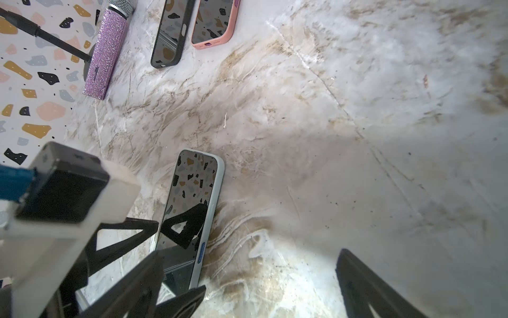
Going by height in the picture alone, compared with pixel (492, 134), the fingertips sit lower.
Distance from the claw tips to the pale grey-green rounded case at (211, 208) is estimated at 11.0 cm.
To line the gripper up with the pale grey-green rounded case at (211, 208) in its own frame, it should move 4.2 cm left and 4.7 cm down.
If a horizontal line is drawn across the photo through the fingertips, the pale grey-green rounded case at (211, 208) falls above it.
